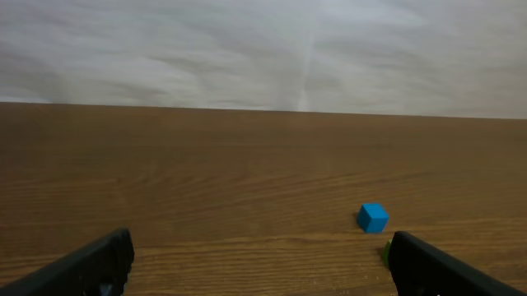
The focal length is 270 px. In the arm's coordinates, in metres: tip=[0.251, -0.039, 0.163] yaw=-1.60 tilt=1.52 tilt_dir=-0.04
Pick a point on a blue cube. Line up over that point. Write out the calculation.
Blue cube: pixel (372, 217)
Going straight down, the gripper lands: below the image
Error right in the image: about 0.153 m
Error up in the image: about 0.194 m
Image right, in the arm's axes = (cos(yaw), sin(yaw)) = (cos(-1.60), sin(-1.60)) = (-0.029, -1.000)
Image up, in the arm's axes = (-sin(yaw), cos(yaw)) = (1.000, -0.029)
Move = error right * image right + error up * image up = 0.153 * (-0.029, -1.000) + 0.194 * (1.000, -0.029) = (0.190, -0.159) m
Target = tip + move = (0.251, -0.039) + (0.190, -0.159) = (0.441, -0.198) m
Length of the move = sqrt(0.190^2 + (-0.159)^2) = 0.248 m
Lined up before moving (within 0.02 m)? 0.248 >= 0.02, so no
